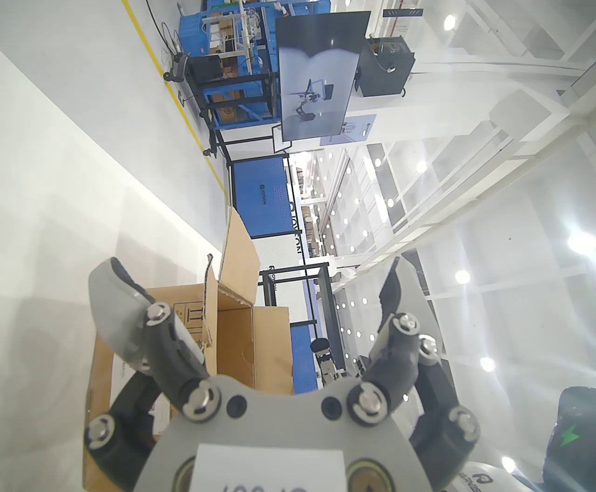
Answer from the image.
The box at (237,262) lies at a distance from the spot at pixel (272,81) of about 2.72 m.
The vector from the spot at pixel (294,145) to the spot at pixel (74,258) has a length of 3.67 m.
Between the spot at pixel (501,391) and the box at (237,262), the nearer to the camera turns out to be the box at (237,262).
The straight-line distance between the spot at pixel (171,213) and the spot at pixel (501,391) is 6.35 m.
